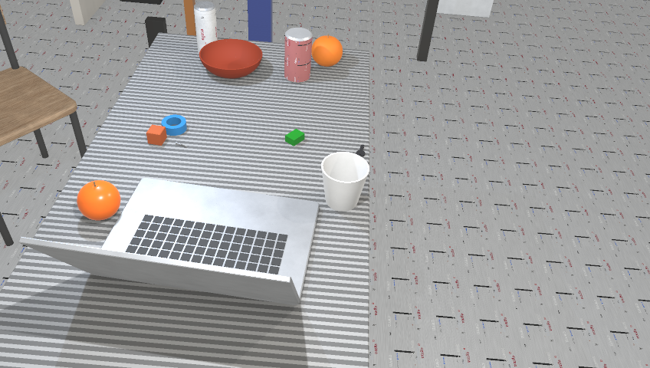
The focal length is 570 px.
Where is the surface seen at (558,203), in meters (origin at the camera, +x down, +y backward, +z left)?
(0.089, -2.575, -1.062)

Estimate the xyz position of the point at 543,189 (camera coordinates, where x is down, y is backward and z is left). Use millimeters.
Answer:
(27, -2641, -1018)

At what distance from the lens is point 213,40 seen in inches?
57.58

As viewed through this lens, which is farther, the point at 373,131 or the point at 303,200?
the point at 373,131

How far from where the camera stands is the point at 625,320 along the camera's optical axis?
2.106m

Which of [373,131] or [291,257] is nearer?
[291,257]

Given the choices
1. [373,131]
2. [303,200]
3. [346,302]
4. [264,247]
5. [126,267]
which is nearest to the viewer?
[126,267]

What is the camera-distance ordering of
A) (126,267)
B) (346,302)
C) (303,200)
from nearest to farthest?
(126,267) < (346,302) < (303,200)

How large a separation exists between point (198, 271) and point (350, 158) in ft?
1.479

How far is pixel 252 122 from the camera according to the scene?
128.5 centimetres

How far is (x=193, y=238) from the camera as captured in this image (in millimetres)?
992

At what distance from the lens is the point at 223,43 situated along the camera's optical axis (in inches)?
57.82

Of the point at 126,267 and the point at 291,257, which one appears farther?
the point at 291,257

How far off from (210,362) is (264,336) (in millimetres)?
89

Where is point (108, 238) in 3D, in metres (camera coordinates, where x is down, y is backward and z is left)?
(0.095, -0.981, 0.375)

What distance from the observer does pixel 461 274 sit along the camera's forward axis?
7.289 ft

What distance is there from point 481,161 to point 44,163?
2.047 meters

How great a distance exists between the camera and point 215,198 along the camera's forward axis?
1.072 m

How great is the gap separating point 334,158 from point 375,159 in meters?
1.663

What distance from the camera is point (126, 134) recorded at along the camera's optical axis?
1222mm

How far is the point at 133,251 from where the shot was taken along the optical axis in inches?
37.89

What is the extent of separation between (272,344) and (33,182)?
2.009 meters

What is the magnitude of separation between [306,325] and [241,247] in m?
0.188
